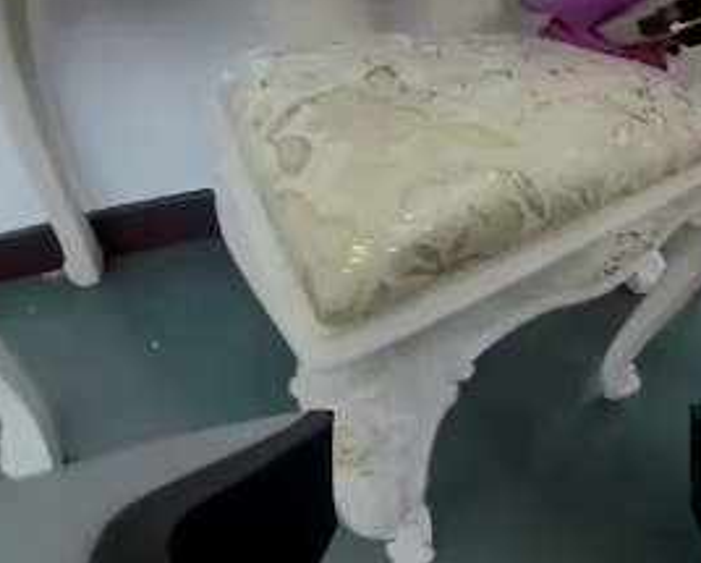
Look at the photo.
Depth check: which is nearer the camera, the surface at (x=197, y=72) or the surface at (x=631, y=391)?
The surface at (x=631, y=391)
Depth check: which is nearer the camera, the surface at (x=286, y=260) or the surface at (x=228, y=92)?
The surface at (x=286, y=260)
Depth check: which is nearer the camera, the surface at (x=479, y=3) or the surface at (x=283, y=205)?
The surface at (x=283, y=205)
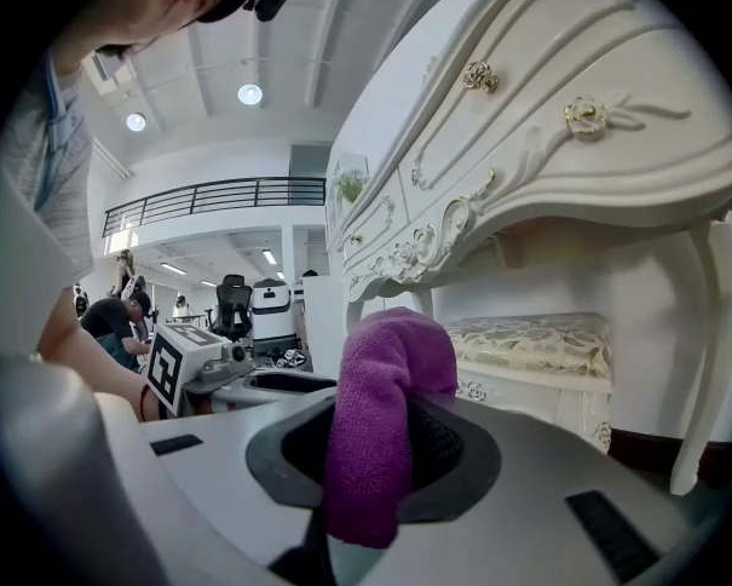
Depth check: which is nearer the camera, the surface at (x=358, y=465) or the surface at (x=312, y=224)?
The surface at (x=358, y=465)
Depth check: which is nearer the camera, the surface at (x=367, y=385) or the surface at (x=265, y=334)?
The surface at (x=367, y=385)
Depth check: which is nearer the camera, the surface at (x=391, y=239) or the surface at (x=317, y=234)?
The surface at (x=391, y=239)
